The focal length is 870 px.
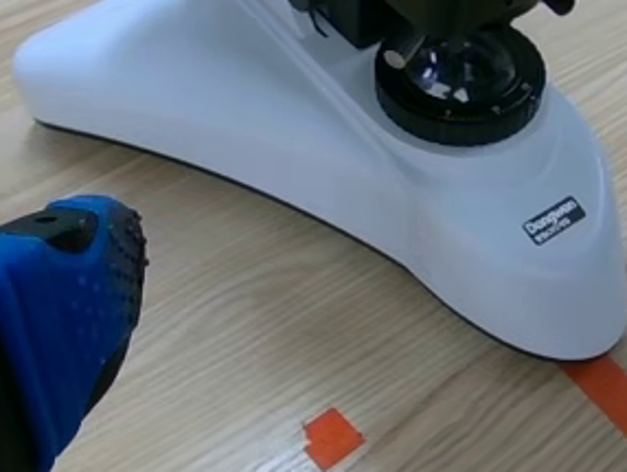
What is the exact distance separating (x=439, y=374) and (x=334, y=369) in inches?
1.64

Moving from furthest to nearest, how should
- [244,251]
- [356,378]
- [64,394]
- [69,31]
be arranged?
[69,31]
[244,251]
[356,378]
[64,394]

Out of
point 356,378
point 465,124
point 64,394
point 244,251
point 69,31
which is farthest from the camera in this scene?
point 69,31

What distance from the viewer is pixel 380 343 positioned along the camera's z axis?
0.349 meters

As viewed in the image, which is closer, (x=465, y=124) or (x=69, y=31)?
(x=465, y=124)

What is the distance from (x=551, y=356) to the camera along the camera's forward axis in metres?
0.322

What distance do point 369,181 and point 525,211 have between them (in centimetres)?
6.1

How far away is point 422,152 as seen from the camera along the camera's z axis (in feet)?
1.034

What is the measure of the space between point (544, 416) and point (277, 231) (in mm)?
142

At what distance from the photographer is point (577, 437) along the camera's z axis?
1.041 ft

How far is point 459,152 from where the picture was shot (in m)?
0.313

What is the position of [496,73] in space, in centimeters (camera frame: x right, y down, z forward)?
(6.8, -6.0, 31.6)

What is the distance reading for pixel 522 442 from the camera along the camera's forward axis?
0.318m

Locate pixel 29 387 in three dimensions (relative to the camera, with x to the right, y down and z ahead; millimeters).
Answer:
(-31, 17, 97)

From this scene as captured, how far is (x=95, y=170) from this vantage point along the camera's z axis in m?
0.418

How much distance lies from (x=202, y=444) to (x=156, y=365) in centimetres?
4.1

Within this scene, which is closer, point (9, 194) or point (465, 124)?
point (465, 124)

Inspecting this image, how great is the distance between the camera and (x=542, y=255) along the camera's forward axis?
1.002 feet

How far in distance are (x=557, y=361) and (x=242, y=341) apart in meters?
0.126

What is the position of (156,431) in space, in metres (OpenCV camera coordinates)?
(-0.058, 0.074, 0.333)

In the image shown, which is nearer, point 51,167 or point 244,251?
point 244,251

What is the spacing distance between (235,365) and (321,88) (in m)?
0.115

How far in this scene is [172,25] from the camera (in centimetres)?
39.4
